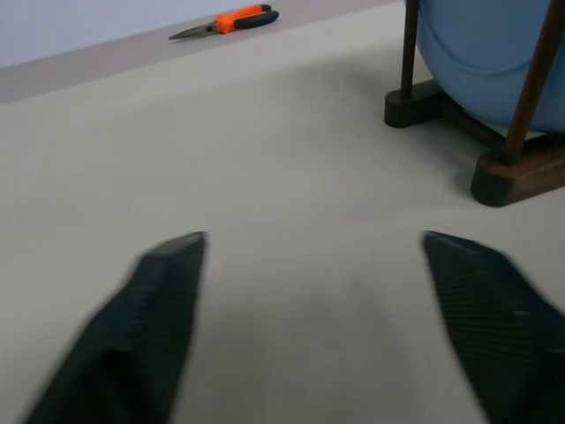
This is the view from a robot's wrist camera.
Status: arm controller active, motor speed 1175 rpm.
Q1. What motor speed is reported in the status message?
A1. The reported motor speed is 1175 rpm.

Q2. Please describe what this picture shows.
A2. Two dark gripper fingers are open above a pale surface, with orange and black pliers in the background and a rounded blue object in a dark brown frame at the right.

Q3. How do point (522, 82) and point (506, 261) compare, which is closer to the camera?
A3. point (506, 261)

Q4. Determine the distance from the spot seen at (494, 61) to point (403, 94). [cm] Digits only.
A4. 7.8

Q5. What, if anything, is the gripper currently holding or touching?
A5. Nothing visible.

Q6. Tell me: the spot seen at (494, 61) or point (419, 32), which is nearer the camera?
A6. spot seen at (494, 61)

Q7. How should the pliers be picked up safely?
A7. They should be grasped by the handles, keeping clear of the pointed metal jaws.

